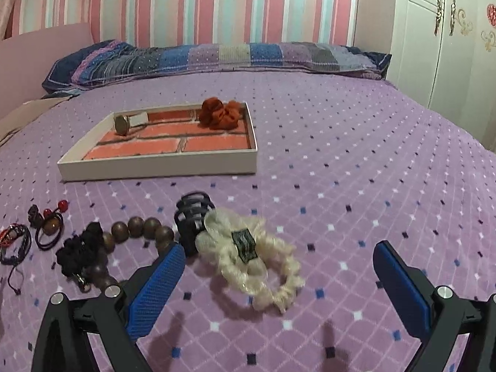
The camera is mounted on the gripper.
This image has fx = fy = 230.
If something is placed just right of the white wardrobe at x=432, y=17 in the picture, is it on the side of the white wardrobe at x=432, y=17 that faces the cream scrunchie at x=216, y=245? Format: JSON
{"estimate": "no"}
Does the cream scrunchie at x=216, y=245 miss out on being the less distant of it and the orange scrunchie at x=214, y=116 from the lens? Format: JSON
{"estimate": "no"}
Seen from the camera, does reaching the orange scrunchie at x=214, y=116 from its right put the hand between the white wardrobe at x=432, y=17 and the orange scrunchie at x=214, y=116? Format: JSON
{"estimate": "yes"}
